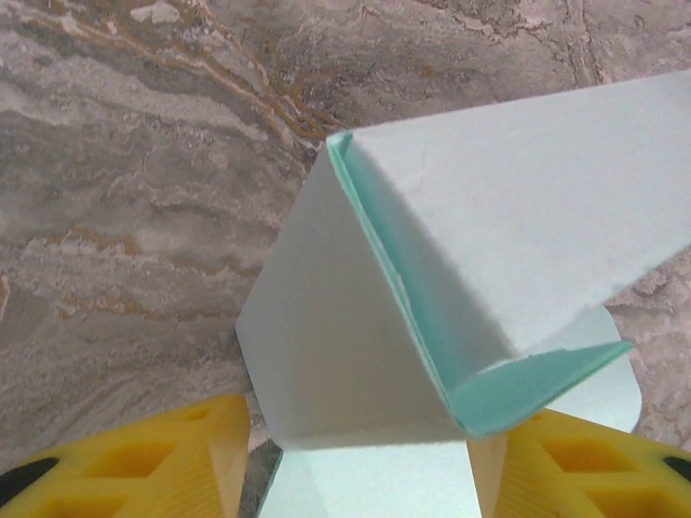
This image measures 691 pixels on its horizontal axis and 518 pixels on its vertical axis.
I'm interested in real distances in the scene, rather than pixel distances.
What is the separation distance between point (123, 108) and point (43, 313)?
0.232 ft

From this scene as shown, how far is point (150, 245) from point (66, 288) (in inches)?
1.05

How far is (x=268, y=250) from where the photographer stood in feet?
0.51

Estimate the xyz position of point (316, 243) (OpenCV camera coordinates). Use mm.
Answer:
(-6, -3, 79)

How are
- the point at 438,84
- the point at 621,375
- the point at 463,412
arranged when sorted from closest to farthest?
the point at 463,412 → the point at 438,84 → the point at 621,375

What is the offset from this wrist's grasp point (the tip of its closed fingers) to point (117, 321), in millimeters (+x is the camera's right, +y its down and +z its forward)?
(-73, -16, 37)

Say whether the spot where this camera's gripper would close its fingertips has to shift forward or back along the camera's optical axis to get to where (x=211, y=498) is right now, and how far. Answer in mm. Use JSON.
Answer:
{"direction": "back", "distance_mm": 22}

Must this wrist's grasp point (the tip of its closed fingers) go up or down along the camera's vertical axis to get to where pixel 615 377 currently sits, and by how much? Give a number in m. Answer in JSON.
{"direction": "down", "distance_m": 0.030}

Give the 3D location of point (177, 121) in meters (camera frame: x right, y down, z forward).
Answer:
(-0.061, -0.049, 0.149)

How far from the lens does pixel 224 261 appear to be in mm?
148

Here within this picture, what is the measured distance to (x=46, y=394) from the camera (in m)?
0.12

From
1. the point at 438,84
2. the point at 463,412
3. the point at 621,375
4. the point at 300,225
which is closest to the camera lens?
the point at 463,412

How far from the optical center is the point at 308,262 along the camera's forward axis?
0.08 metres

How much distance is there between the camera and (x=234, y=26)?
0.17m

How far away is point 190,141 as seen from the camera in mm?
150

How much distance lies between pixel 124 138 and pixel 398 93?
12.1cm

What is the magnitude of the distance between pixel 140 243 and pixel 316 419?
0.268 ft

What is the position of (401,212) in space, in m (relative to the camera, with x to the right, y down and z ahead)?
(0.007, -0.007, 0.062)

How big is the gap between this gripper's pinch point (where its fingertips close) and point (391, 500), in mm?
88

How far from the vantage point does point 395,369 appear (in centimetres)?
6.7

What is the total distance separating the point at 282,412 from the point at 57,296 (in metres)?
0.07

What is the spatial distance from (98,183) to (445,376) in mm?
126

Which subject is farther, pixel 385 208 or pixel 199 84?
pixel 199 84

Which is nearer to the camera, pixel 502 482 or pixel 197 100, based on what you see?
pixel 502 482

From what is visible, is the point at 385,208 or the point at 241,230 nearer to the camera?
the point at 385,208

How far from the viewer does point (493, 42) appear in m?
0.24

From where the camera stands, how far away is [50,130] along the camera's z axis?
13.0 cm
